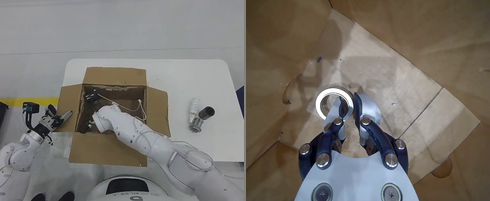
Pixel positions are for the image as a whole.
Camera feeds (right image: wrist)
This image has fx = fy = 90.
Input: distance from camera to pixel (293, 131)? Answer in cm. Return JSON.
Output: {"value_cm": 13.4}
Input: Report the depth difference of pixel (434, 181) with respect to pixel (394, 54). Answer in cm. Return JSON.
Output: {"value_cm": 5.5}
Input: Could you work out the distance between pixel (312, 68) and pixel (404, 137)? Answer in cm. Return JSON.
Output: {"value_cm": 16.5}
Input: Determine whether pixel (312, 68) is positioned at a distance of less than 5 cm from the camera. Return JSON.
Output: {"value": false}
